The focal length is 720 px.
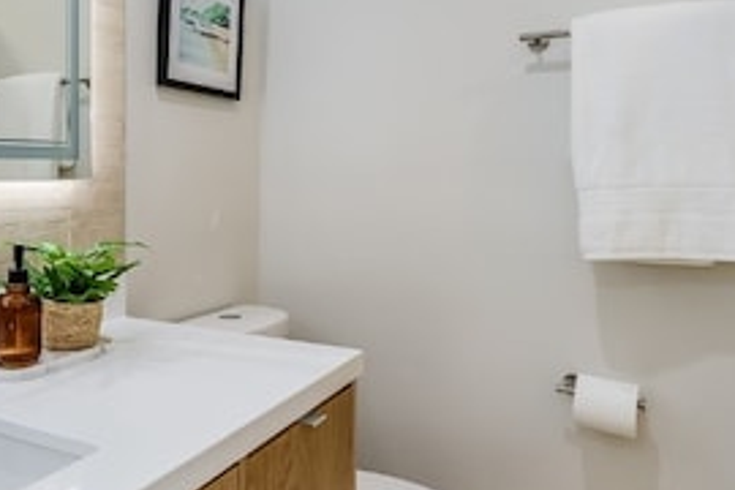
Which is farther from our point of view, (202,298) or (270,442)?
(202,298)

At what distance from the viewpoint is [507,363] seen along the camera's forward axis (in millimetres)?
1866

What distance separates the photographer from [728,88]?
1.60 m

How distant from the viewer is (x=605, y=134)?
1.65 metres

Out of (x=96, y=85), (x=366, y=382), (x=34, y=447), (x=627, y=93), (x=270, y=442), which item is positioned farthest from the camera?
(x=366, y=382)

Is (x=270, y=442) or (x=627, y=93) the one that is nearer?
(x=270, y=442)

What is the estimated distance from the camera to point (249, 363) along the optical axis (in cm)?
113

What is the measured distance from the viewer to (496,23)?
1.81 meters

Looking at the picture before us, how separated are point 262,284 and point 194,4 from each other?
2.72 ft

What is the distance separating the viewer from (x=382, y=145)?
1.93 m

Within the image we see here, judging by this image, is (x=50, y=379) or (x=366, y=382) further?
(x=366, y=382)

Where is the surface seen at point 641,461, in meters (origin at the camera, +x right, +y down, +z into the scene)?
(0.56, 0.46, 1.79)

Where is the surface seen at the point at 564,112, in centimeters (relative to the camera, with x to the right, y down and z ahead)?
(43, -31, 178)

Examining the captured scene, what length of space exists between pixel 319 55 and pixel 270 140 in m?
0.27

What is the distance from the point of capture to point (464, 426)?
1910 millimetres

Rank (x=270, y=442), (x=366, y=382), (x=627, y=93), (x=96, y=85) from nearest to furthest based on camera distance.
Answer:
(x=270, y=442)
(x=96, y=85)
(x=627, y=93)
(x=366, y=382)

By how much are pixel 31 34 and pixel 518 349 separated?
4.30 feet

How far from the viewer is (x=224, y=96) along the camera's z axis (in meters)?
1.80

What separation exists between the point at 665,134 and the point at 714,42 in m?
0.20

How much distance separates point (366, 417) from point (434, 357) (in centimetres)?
25

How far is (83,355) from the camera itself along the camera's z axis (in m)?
1.09

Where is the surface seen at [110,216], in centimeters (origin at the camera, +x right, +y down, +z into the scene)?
(-54, -6, 142)

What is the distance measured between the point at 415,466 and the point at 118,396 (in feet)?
3.83
